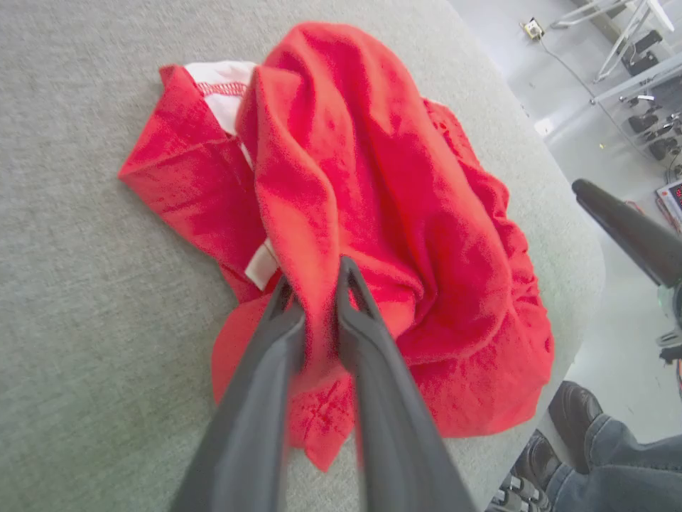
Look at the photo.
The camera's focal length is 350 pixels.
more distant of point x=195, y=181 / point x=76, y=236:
point x=195, y=181
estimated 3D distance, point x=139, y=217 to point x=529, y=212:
316 mm
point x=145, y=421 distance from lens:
125 mm
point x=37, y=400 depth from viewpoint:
109 mm
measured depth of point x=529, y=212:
329 mm
